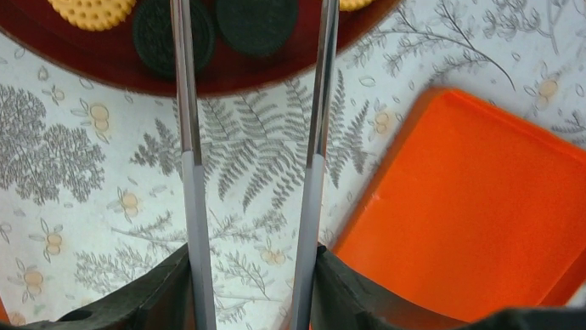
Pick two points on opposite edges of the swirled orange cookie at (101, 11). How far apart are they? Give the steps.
Actual span: about 3.8 cm
Edges: (56, 11), (130, 11)
Apparent span = 130 - 56 = 74 px
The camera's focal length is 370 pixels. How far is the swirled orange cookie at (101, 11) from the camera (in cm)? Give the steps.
Distance from the camera = focal length * actual span / apparent span = 370 * 3.8 / 74 = 19.0 cm
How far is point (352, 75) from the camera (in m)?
0.233
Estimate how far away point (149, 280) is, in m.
0.099
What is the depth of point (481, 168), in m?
0.263
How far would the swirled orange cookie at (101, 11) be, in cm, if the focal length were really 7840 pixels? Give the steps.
Distance from the camera = focal length * actual span / apparent span = 7840 * 3.8 / 74 = 402.6 cm
